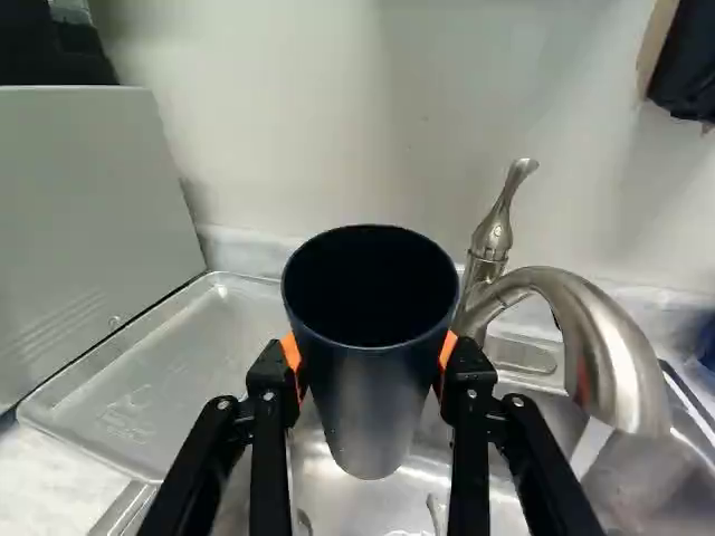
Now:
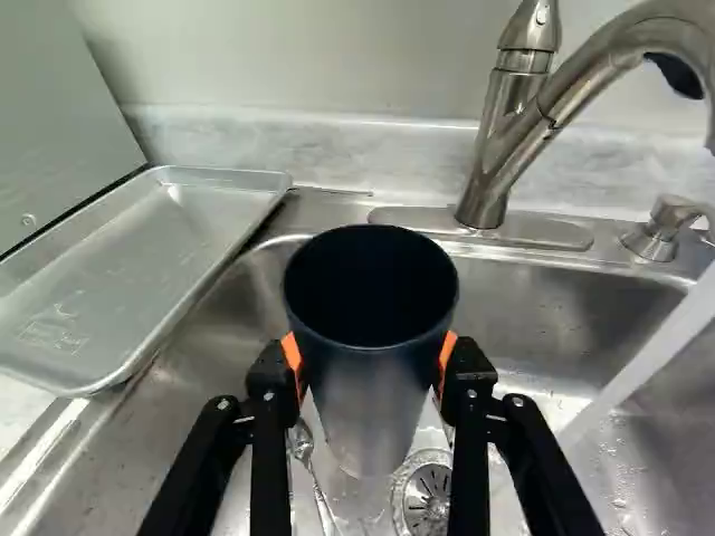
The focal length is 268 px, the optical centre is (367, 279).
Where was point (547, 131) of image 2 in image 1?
[502, 306]
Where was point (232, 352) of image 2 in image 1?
hidden
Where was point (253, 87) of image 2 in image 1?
[297, 225]
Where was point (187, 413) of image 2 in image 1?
hidden
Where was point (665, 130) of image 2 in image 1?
[609, 279]
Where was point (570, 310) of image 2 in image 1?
hidden
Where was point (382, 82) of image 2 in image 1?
hidden
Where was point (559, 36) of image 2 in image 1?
[511, 241]
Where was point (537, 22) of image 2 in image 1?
[495, 235]
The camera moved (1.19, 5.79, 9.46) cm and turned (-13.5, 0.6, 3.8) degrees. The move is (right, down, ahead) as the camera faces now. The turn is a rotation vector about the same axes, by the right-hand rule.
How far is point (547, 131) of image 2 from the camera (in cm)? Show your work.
Same point in image 1: (502, 306)
Lens distortion: small
Without the rotation = (502, 306) rotated by (13.5, -0.6, -3.8) degrees = (499, 234)
Parallax in y = 234 - 131 = 103 px
Pixels from centre = 234 - 279 = -45 px
Depth = (focal length · move down - pixels from centre · move ahead) / parallax = (268 · 5.79 - (-45) · 9.46) / 103 = (1551.72 - (-425.7)) / 103 = 1977.42 / 103 = 19.2 cm
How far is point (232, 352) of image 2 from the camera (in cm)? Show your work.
Same point in image 1: hidden, so can't triangulate
Depth ≈ 29.2 cm
